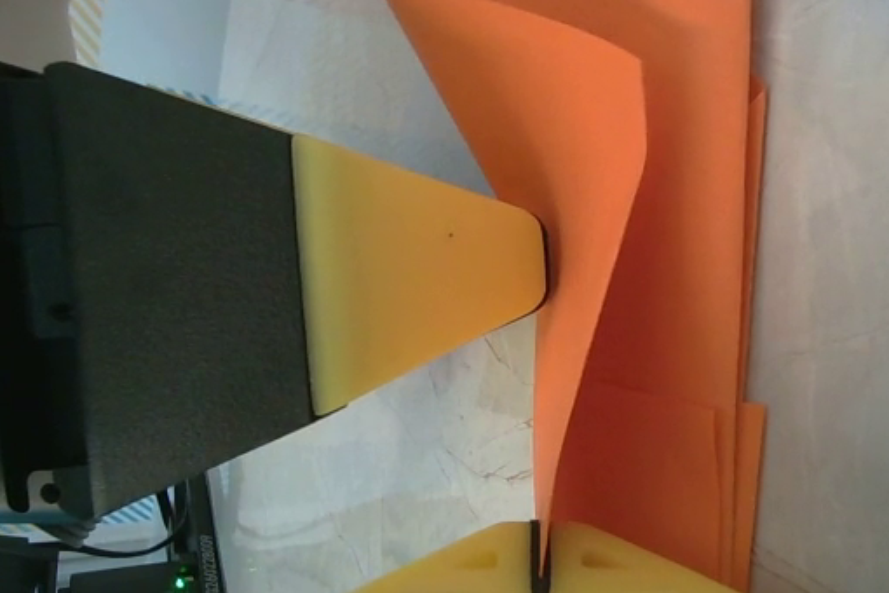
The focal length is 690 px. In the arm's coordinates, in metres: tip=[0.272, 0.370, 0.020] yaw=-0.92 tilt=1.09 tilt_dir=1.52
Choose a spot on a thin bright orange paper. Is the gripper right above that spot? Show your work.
Thin bright orange paper: pixel (572, 13)
Where the gripper would land: (618, 549)
Gap right in the picture ≈ 0.003 m
Gap up in the picture ≈ 0.081 m
Picture right, in the arm's axes = (cos(yaw), sin(yaw)) = (cos(-0.92), sin(-0.92)) = (0.606, -0.796)
Picture up, in the arm's axes = (-sin(yaw), cos(yaw)) = (0.796, 0.606)
Move = gap right · picture right + gap up · picture up = 0.003 · (0.606, -0.796) + 0.081 · (0.796, 0.606) = (0.066, 0.047) m
Goal = tip + move = (0.272, 0.370) + (0.066, 0.047) = (0.338, 0.417) m
Distance to move = √(0.066² + 0.047²) = 0.081 m
Lined up (within 0.02 m)? 0.081 ≥ 0.02, so no
